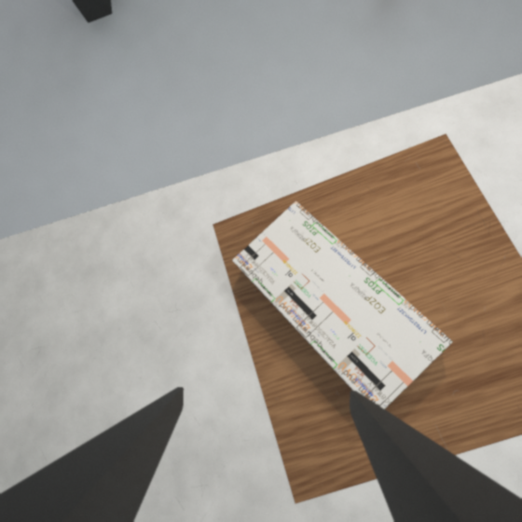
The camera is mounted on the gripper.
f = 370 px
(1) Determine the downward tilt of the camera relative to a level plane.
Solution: 69 degrees.
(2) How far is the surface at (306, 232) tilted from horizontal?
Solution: 0 degrees.
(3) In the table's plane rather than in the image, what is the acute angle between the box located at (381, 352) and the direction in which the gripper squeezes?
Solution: 47 degrees.
